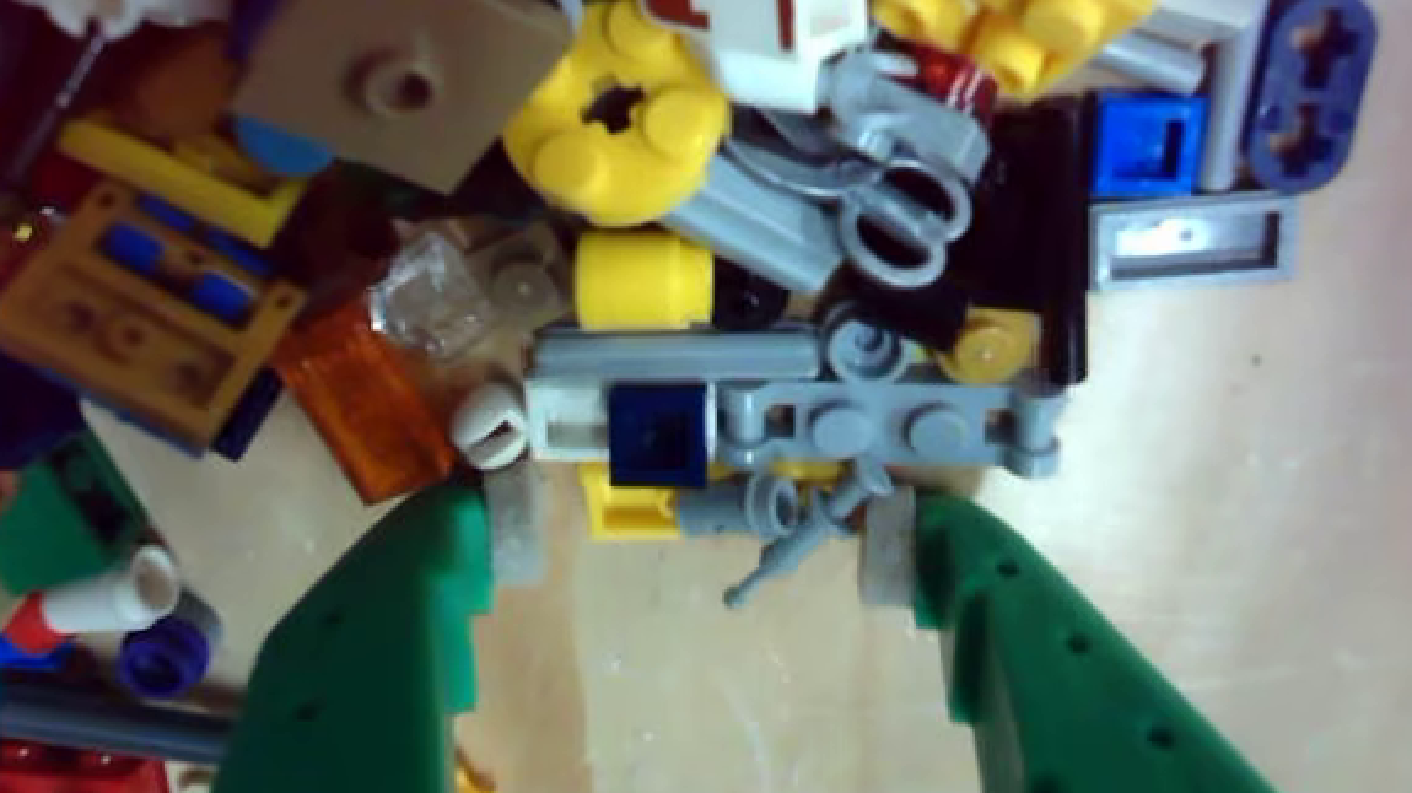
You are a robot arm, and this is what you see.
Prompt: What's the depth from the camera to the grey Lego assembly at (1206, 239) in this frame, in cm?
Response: 8.9 centimetres

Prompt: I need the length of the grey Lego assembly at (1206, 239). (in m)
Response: 0.021 metres

